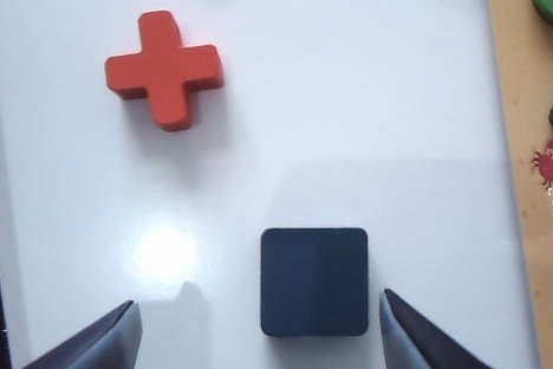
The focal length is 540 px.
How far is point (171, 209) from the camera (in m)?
0.187
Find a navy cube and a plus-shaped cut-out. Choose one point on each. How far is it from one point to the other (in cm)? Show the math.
Navy cube: pixel (313, 274), depth: about 17.2 cm
Plus-shaped cut-out: pixel (161, 73), depth: about 17.4 cm
Gap across the image: about 8.2 cm
Depth gap = 17.4 - 17.2 = 0.2 cm
Distance = sqrt(gap across the image^2 + depth gap^2) = sqrt(8.2^2 + 0.2^2) = 8.2 cm
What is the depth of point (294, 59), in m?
0.187
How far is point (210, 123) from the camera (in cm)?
18.7
